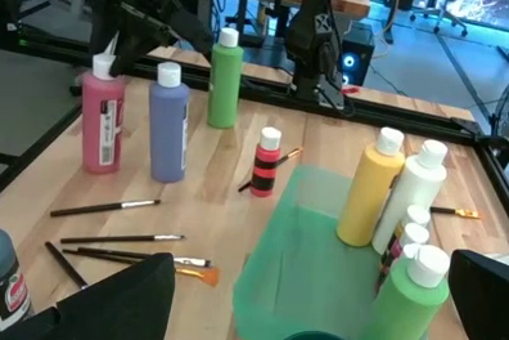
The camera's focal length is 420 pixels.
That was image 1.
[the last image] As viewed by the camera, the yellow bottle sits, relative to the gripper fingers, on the right.
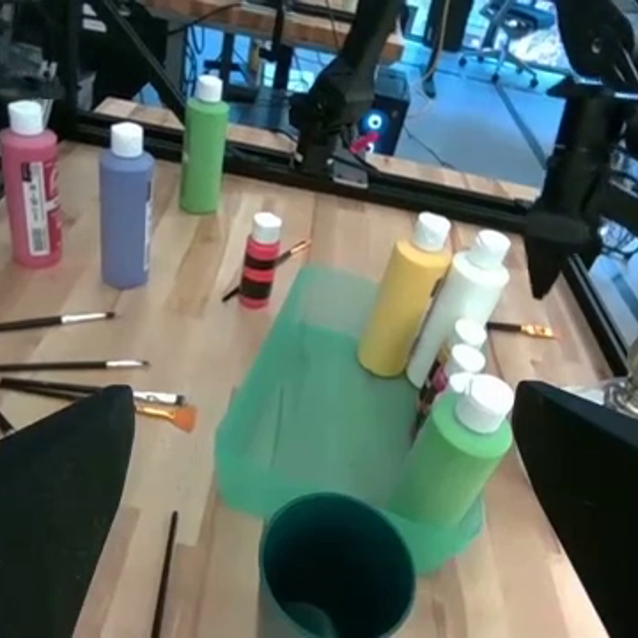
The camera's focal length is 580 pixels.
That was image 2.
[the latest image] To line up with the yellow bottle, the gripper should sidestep right.
